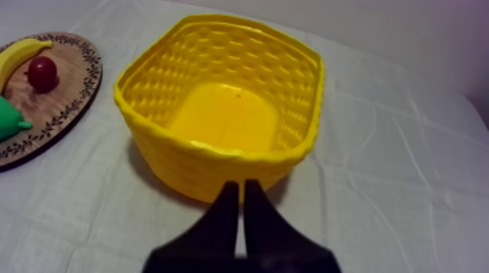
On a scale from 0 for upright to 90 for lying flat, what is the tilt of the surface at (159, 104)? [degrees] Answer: 14
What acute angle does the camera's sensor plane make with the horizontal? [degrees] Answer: 43
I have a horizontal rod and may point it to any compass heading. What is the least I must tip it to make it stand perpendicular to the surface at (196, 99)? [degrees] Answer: 82
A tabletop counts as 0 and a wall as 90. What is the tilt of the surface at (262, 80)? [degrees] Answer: 78
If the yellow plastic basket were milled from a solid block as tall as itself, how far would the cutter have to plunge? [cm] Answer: 10.6
